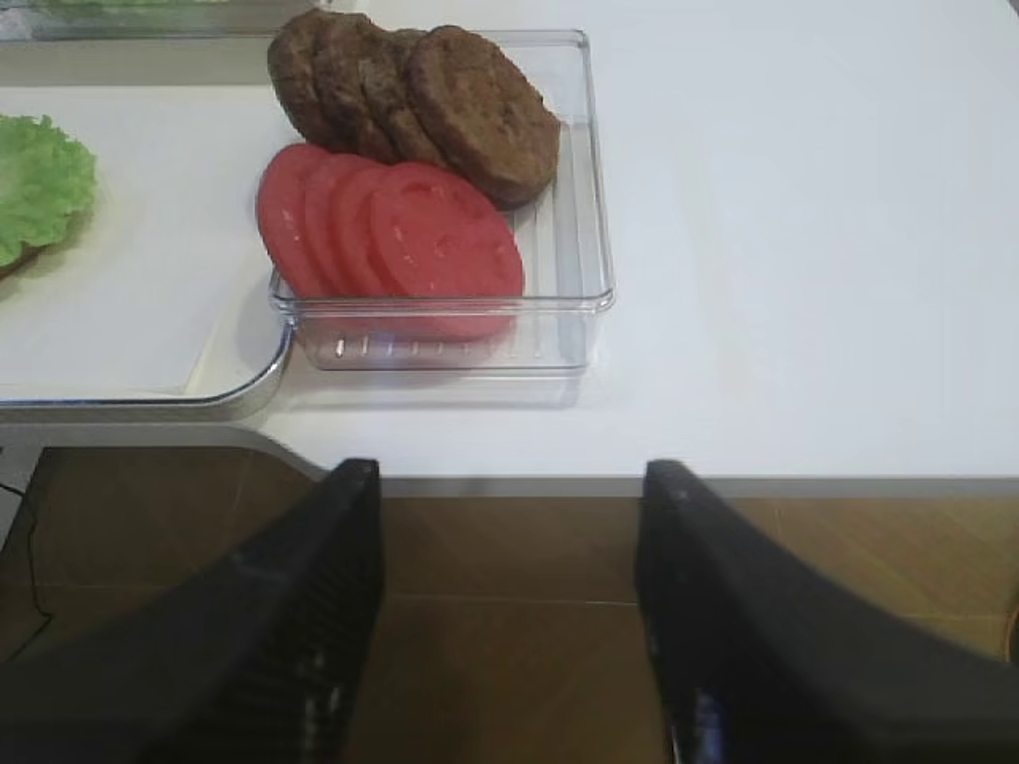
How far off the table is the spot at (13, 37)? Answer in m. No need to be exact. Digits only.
0.02

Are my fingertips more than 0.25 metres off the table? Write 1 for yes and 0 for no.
0

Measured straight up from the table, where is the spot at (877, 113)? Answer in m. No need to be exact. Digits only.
0.00

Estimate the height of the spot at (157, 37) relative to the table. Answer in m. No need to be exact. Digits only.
0.02

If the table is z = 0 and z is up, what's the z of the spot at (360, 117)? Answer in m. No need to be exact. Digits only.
0.06

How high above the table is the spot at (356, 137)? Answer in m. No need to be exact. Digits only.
0.05

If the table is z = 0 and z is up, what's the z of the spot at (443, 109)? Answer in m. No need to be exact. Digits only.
0.06

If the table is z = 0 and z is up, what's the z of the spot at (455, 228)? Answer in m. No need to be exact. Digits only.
0.03

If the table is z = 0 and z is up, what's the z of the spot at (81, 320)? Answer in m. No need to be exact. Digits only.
0.00

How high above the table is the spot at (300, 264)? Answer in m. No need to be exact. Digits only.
0.05

